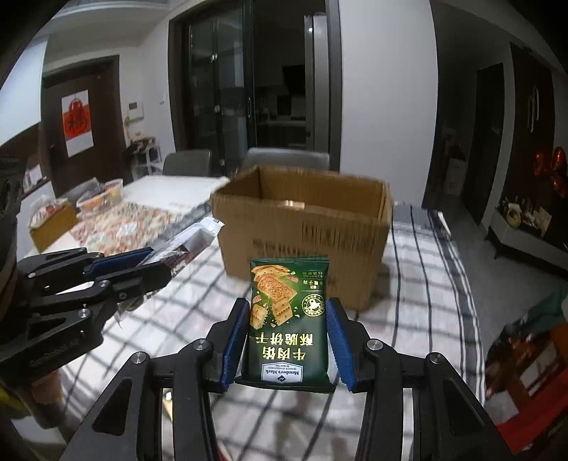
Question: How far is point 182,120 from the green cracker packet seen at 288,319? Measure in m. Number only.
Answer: 2.27

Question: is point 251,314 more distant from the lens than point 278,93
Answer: No.

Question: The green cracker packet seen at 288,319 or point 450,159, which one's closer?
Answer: green cracker packet seen at 288,319

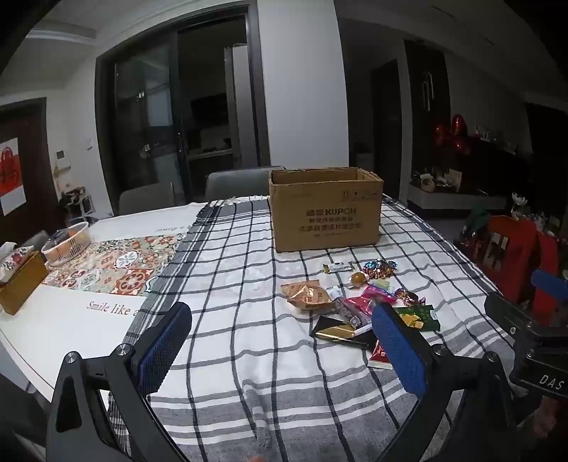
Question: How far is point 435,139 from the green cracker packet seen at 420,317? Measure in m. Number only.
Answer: 2.78

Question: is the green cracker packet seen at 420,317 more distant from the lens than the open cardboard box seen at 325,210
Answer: No.

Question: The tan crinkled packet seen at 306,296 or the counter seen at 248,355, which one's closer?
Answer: counter

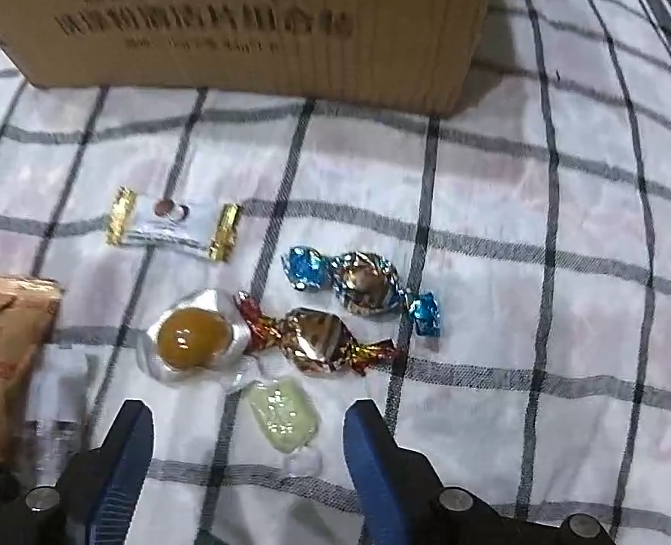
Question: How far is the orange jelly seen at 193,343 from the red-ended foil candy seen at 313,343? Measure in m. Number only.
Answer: 0.04

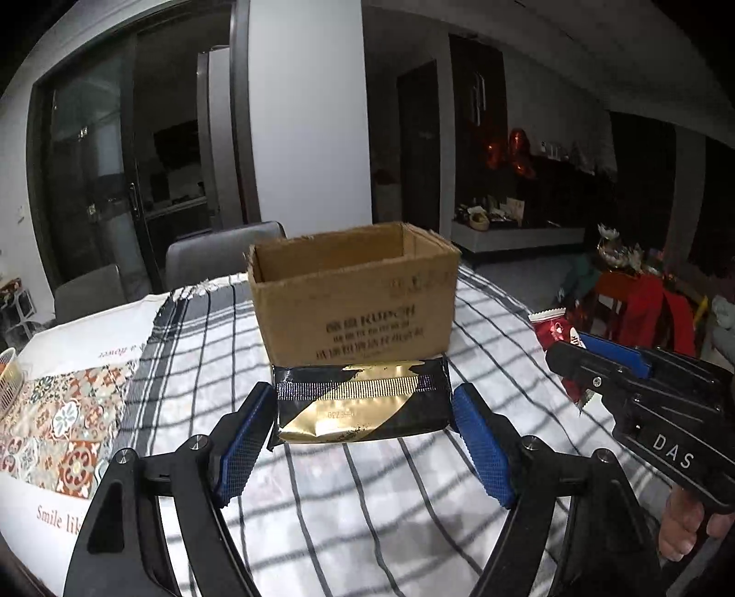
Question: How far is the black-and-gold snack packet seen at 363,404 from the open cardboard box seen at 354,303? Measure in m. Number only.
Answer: 0.18

